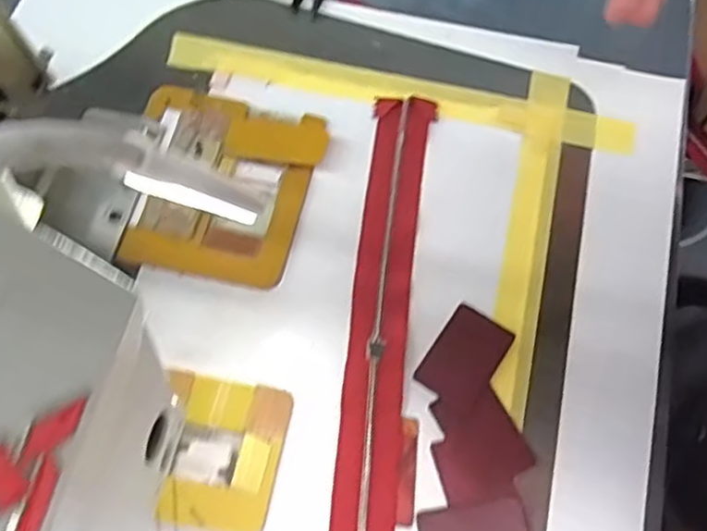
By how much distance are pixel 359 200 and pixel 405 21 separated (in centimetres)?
13.6

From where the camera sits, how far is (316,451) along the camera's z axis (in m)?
0.352

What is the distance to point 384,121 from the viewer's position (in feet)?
1.391

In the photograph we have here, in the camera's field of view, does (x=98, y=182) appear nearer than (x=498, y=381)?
No

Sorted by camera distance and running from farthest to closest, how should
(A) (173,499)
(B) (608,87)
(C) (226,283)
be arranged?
(B) (608,87) > (C) (226,283) > (A) (173,499)

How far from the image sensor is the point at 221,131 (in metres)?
0.420

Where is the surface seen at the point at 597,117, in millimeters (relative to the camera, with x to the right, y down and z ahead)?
(152, -91, 419)

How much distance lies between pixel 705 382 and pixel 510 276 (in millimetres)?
189

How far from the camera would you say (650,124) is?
16.36 inches

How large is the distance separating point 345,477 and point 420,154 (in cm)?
18.9

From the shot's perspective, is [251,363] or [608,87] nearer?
[251,363]

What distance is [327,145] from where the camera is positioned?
408 mm

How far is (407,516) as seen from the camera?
342 millimetres

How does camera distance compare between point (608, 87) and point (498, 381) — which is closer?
point (498, 381)

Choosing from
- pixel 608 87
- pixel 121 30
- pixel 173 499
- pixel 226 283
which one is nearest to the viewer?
pixel 173 499

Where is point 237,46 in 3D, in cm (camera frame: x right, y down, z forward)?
(-7.5, -14.3, 45.2)

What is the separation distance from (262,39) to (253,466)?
27.1 centimetres

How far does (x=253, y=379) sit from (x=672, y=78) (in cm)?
31.7

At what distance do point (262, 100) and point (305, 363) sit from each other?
0.561 feet

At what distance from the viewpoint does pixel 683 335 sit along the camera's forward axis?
0.513m

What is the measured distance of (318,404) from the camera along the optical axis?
35.9 centimetres

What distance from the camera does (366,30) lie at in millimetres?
454

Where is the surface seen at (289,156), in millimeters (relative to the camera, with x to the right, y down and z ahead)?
(-37, -64, 408)
